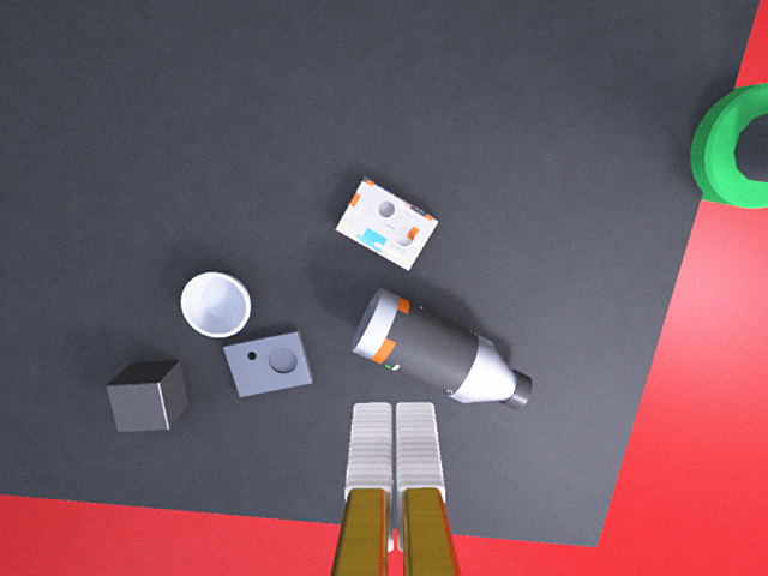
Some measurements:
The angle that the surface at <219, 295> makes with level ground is 0 deg.
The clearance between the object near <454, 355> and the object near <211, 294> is 0.086 metres.
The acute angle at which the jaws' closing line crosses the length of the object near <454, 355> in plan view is 28 deg.
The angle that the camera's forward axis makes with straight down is 17 deg.
